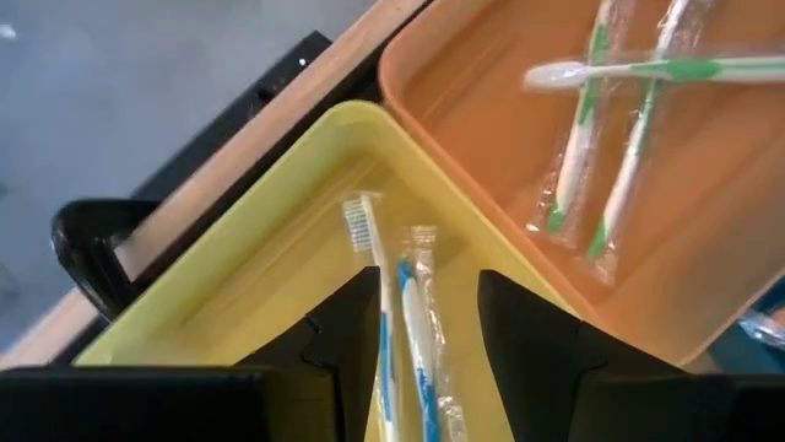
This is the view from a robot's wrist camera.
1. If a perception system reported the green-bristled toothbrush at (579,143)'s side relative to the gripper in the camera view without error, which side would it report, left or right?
Right.
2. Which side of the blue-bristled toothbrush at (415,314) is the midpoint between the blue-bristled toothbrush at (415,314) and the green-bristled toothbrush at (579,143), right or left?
Right.
